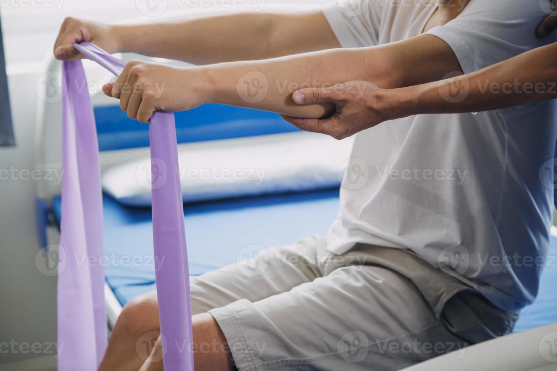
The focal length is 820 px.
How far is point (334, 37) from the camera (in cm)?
111.3
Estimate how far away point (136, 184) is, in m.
1.50
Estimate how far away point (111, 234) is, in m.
1.40
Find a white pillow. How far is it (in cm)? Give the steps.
Pixel: (238, 167)
Edges: (104, 185), (349, 154)
Span in pixels = √((349 − 104)² + (185 − 154)²) = 247 px
Actual span ≈ 48.0 cm
Distance = focal length × actual span ÷ span in pixels = 820 × 48.0 ÷ 247 = 159.4 cm
